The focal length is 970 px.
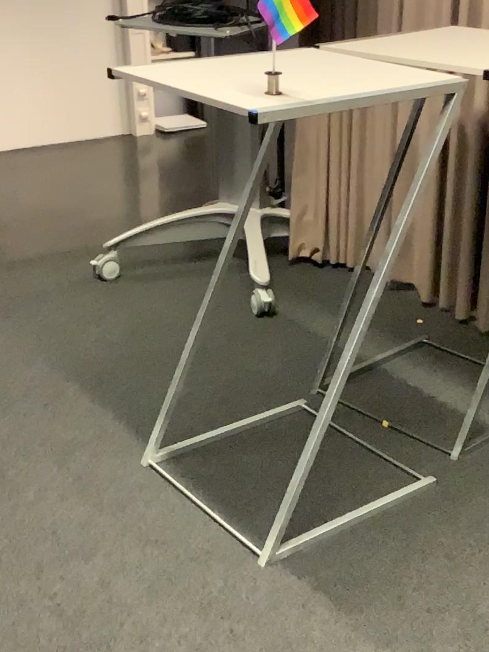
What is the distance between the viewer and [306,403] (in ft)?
9.36

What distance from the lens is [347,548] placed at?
2.39 meters

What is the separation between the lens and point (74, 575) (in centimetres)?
232

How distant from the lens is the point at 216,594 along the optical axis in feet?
7.39

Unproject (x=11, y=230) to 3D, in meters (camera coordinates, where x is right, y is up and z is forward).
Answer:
(-1.12, 0.46, 4.74)

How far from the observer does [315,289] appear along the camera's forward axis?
4.06 m

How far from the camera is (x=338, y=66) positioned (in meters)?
2.39

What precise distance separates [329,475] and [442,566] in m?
0.47

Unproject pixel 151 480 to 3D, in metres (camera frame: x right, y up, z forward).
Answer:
(-0.26, -0.43, 2.70)

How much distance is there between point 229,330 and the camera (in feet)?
11.9

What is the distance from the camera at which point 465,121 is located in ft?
10.9

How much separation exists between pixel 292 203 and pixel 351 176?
361mm

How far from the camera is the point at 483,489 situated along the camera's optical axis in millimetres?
2624

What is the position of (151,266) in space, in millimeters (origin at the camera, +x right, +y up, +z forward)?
(-401, 256, 4254)

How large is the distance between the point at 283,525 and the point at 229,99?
108 cm
